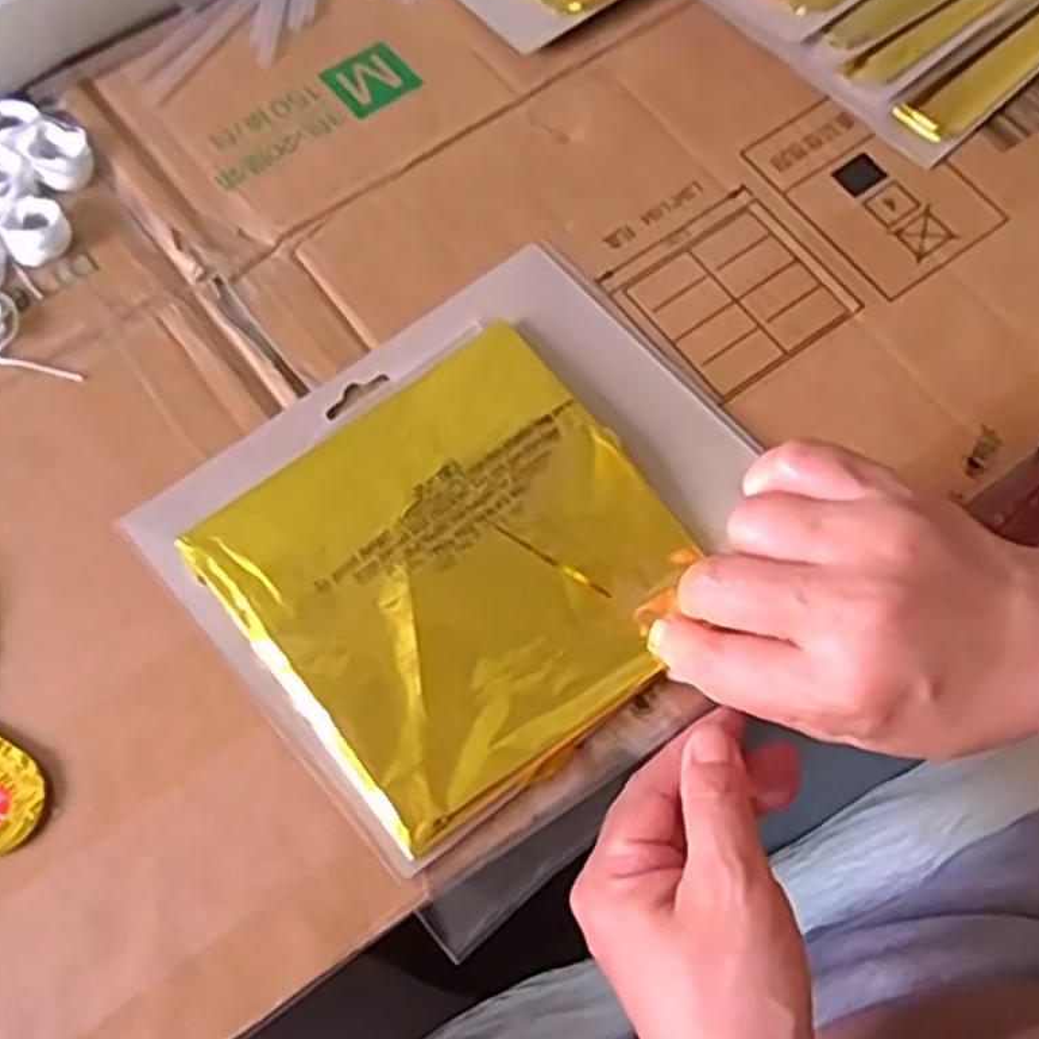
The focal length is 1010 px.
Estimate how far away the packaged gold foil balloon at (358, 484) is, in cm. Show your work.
Edge pixels: (263, 707), (674, 370)
Real span ≈ 18.8 cm
Apparent span = sqrt((674 - 263)^2 + (707 - 370)^2) = 531 px
Depth = focal length * real span / apparent span = 1010 * 18.8 / 531 = 35.8 cm
